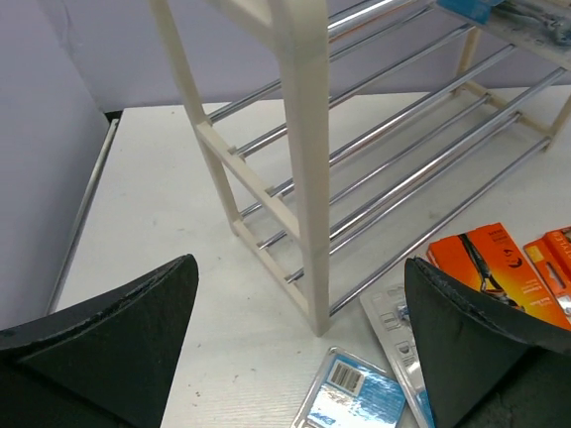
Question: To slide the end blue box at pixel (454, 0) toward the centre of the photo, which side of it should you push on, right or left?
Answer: right

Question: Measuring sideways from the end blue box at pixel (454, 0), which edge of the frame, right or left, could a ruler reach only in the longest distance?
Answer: left

